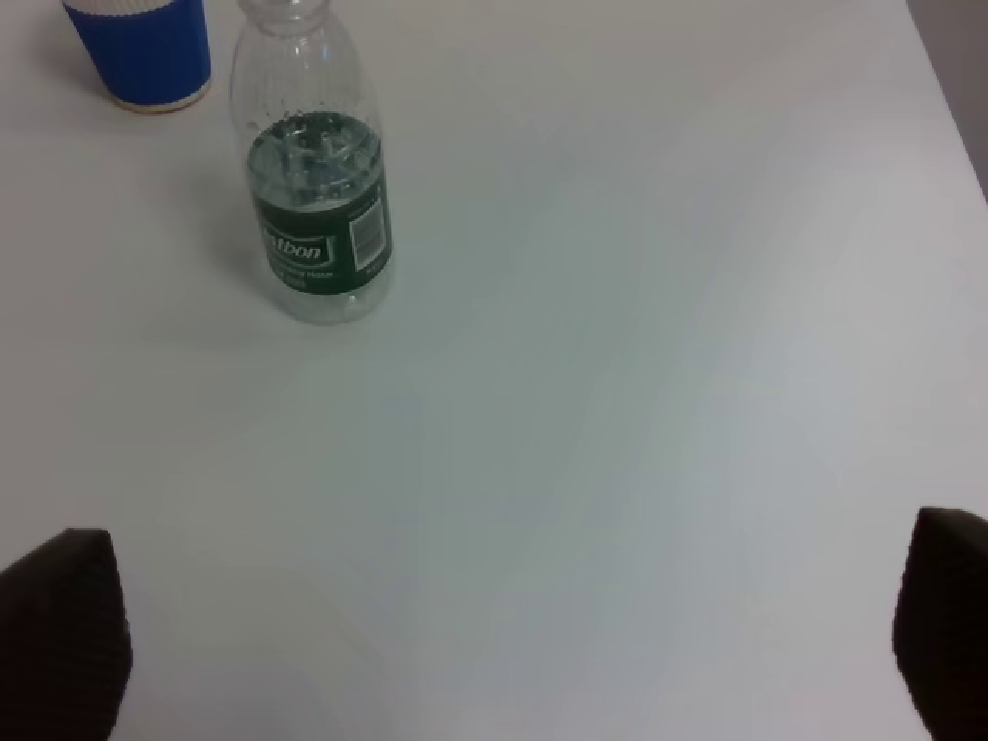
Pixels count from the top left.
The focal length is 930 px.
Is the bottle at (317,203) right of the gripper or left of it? Left.
